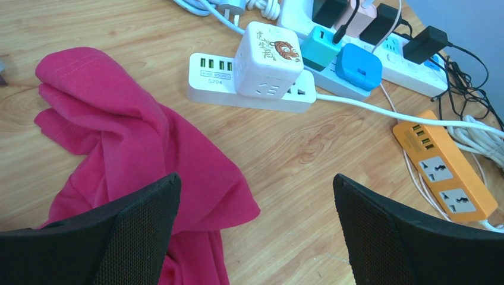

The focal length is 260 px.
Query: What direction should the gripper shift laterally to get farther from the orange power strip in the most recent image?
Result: left
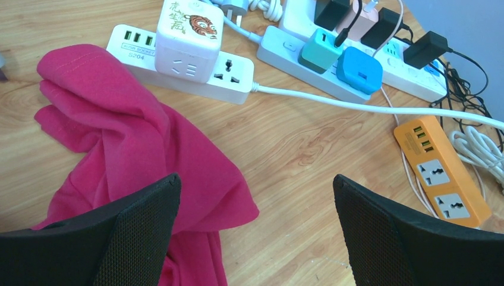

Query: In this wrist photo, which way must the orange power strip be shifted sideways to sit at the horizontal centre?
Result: left
